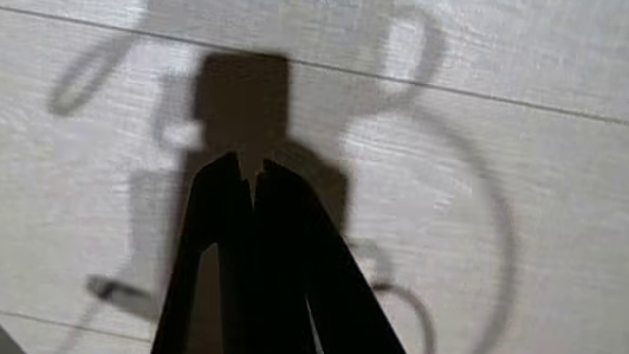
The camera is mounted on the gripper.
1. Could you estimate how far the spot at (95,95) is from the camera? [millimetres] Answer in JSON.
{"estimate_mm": 427}
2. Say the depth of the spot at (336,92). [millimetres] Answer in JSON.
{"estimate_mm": 435}
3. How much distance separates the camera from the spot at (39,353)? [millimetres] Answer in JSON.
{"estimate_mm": 481}
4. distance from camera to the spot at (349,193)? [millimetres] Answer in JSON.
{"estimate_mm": 455}
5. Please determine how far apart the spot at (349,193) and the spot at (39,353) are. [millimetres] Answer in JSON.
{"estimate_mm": 230}
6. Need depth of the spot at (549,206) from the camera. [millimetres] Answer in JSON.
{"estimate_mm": 464}
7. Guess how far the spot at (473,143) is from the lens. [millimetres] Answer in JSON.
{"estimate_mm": 449}
